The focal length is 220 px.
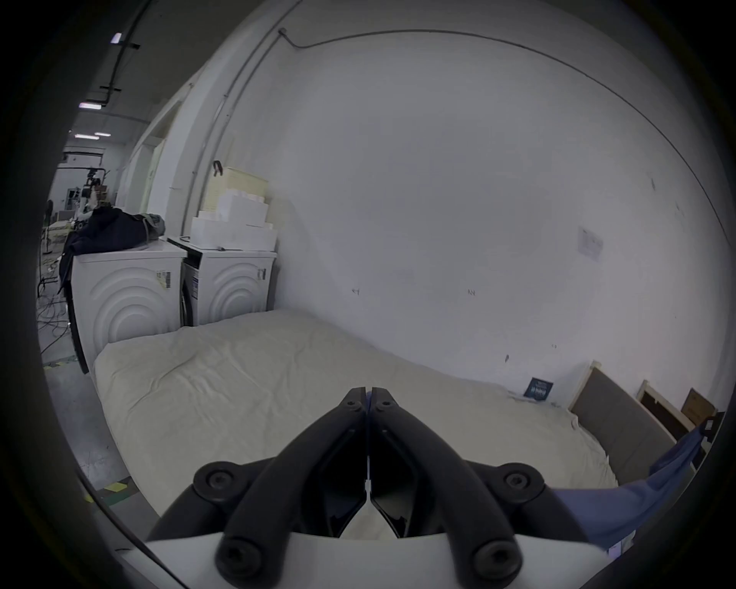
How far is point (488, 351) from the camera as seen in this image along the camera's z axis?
3.549ft

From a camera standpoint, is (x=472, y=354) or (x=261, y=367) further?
(x=472, y=354)

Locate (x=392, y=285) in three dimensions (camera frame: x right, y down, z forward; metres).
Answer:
(0.135, -0.053, 1.243)

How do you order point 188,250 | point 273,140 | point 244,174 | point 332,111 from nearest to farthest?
point 188,250 → point 244,174 → point 332,111 → point 273,140

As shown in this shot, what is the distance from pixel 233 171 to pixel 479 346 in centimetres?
180.0

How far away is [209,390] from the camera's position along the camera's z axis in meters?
0.52

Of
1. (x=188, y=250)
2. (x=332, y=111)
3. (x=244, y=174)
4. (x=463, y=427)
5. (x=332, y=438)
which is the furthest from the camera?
(x=332, y=111)

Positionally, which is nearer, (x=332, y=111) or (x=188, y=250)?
(x=188, y=250)

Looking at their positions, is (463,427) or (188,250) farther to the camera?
(188,250)

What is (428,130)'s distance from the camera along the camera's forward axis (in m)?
1.05

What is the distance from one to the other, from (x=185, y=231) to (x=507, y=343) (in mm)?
2436

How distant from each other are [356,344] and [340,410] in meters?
1.13

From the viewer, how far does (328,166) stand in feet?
4.27

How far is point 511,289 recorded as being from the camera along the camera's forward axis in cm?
101.4

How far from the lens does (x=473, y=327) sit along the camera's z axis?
1.10m

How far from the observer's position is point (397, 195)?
46.21 inches

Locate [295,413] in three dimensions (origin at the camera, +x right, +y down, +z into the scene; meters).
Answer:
(-0.222, 0.361, 0.575)

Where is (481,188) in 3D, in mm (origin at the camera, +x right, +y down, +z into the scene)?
(624, -592, 1005)

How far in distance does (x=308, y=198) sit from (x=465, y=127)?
3.727 ft

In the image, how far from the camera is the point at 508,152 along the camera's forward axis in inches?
35.76

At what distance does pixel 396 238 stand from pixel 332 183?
1.919ft

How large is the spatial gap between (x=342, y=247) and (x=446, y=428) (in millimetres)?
1120

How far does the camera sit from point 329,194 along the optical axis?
1.32 m
